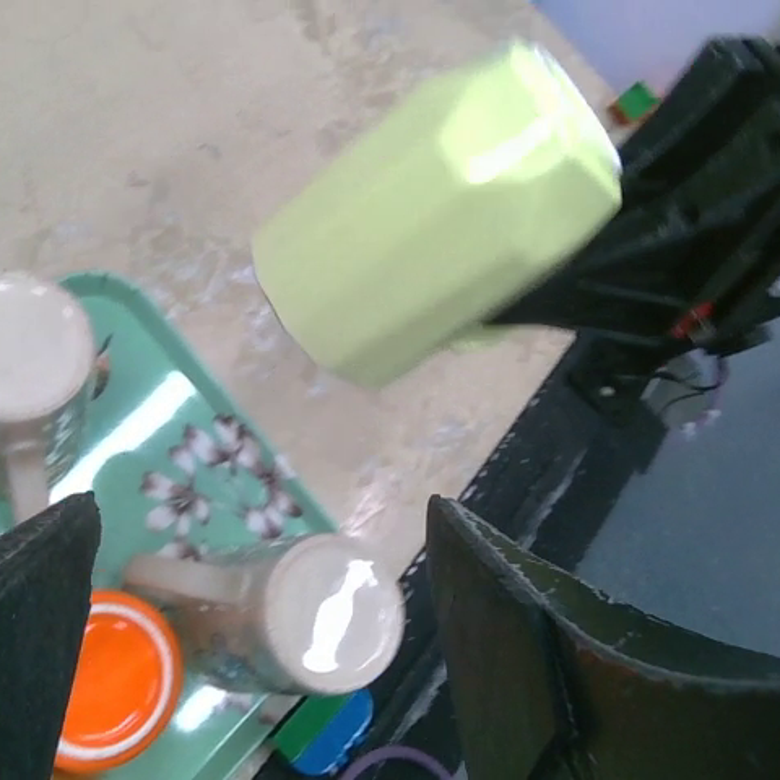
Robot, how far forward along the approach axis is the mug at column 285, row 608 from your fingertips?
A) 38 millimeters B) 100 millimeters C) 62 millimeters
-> C
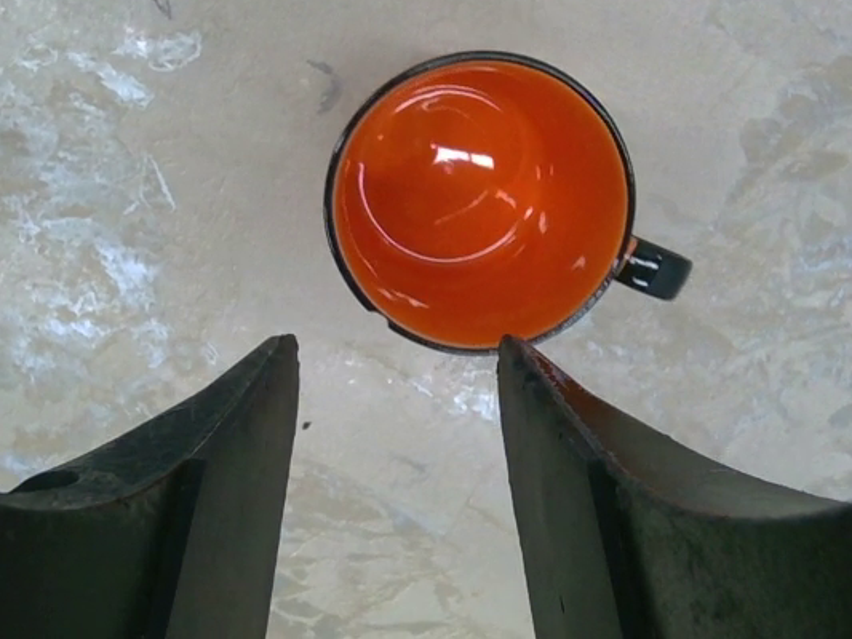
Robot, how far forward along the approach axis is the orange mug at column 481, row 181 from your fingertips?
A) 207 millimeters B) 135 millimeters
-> B
